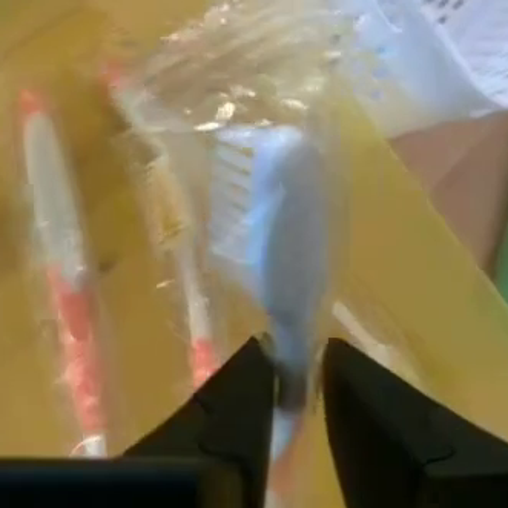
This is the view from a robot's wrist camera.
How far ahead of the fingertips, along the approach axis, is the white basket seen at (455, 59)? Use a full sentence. The gripper's remaining advance to be level with the white basket is 4.9 cm.
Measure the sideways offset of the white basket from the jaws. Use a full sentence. The lateral move that lines the hand up with the white basket is 4.3 cm right.
